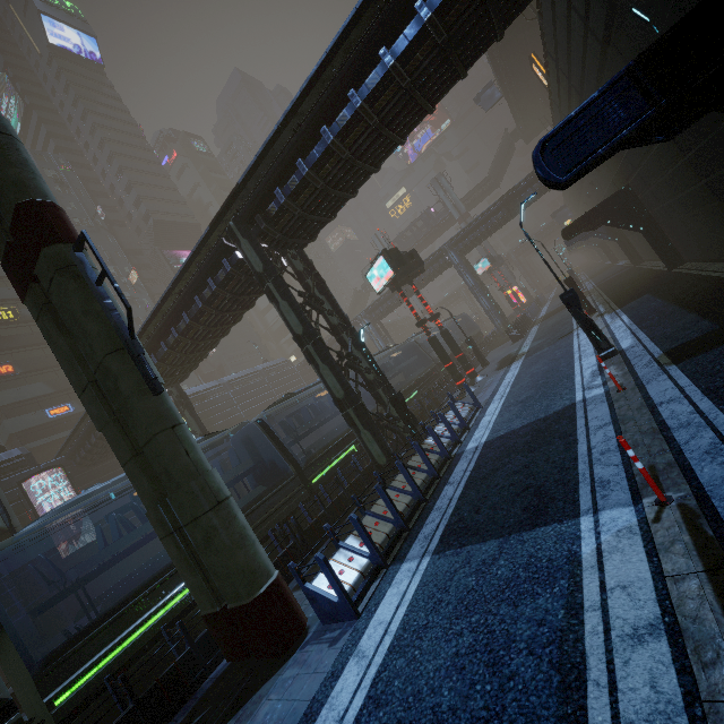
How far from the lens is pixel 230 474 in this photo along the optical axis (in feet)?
39.6

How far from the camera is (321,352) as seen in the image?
45.9ft

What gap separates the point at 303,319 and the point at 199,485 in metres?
8.30

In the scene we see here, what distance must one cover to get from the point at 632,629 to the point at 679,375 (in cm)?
631

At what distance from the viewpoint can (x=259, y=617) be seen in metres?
6.58

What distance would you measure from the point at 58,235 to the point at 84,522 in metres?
29.4

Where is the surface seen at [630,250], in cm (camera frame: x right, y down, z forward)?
(2123, -881, 2861)

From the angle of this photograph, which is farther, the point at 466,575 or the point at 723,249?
the point at 723,249

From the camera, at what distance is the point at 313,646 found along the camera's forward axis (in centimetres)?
641

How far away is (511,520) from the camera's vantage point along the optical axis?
6.36 meters

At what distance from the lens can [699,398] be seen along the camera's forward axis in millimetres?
6391

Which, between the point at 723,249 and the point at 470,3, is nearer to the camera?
the point at 470,3

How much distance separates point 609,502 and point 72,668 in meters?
10.6

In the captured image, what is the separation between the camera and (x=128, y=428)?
7762 millimetres

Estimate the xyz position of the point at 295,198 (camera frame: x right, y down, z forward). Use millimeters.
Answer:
(-2422, -5983, 13250)

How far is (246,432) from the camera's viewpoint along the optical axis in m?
14.3

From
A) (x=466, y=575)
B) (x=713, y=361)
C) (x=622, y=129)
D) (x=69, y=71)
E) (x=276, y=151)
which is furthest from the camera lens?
(x=69, y=71)

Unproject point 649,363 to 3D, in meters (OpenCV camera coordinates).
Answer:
(7.28, 0.04, 9.15)

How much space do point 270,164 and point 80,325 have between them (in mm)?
8840

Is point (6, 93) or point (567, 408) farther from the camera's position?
point (6, 93)

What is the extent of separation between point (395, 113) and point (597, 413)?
35.2ft

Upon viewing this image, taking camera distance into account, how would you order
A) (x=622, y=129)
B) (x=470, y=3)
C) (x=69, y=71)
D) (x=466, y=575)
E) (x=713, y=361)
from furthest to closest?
(x=69, y=71), (x=470, y=3), (x=713, y=361), (x=466, y=575), (x=622, y=129)

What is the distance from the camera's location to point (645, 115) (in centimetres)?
453
